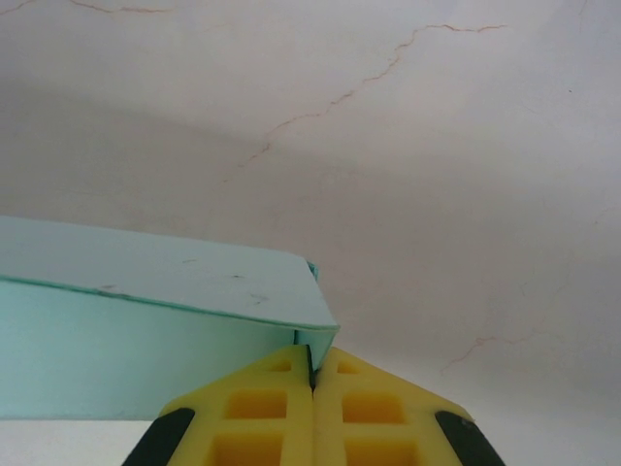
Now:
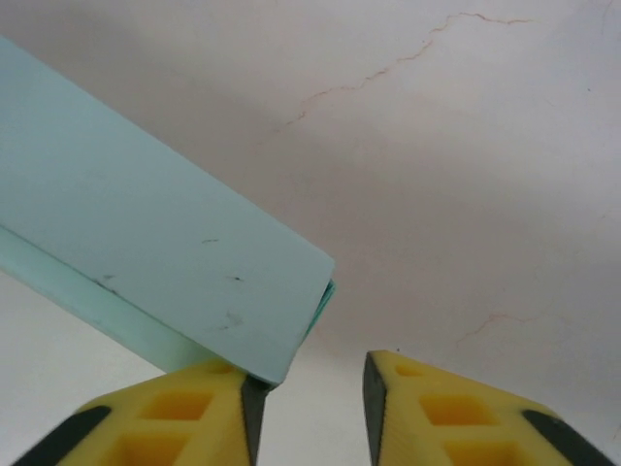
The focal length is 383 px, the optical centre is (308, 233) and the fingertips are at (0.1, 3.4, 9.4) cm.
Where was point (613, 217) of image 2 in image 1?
[608, 220]
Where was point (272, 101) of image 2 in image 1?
[235, 136]
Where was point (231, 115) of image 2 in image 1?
[194, 153]
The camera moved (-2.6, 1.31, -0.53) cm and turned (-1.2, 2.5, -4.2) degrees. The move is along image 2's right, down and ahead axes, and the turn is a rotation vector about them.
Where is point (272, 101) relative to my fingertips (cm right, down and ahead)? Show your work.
Match in image 1: (235, 136)
Lens distortion: small
Without the rotation = (235, 136) rotated by (1.2, -2.5, 4.2) degrees = (225, 121)
Shift in x = 225 - 272 = -47 px
Pixels from centre = 225 - 308 = -83 px
Depth = (focal length × move right - pixels from centre × move ahead) / shift = (383 × (-2.6) - (-83) × (-0.53)) / (-47) = (-995.8 - 43.99) / (-47) = -1039.79 / (-47) = 22.1 cm
Right of the camera = (x - centre x) × depth / focal length = (272 - 308) × 22.1 / 383 = -2.1 cm
Down from the camera = (y - centre y) × depth / focal length = (101 - 233) × 22.1 / 383 = -7.6 cm
Offset = (right, down, depth) - fingertips = (-2.1, -7.6, 22.1) - (0.1, 3.4, 9.4) = (-2.2, -11.0, 12.7) cm
Between the fingers? no
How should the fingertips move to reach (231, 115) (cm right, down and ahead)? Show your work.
Match in image 1: (194, 153)
Lens distortion: small
Without the rotation = (194, 153) rotated by (1.2, -2.5, 4.2) degrees = (182, 135)
Shift in x = 182 - 231 = -49 px
Pixels from centre = 182 - 308 = -126 px
Depth = (focal length × move right - pixels from centre × move ahead) / shift = (383 × (-2.6) - (-126) × (-0.53)) / (-49) = (-995.8 - 66.78) / (-49) = -1062.58 / (-49) = 21.7 cm
Right of the camera = (x - centre x) × depth / focal length = (231 - 308) × 21.7 / 383 = -4.4 cm
Down from the camera = (y - centre y) × depth / focal length = (115 - 233) × 21.7 / 383 = -6.7 cm
Offset = (right, down, depth) - fingertips = (-4.4, -6.7, 21.7) - (0.1, 3.4, 9.4) = (-4.5, -10.1, 12.3) cm
Between the fingers? no
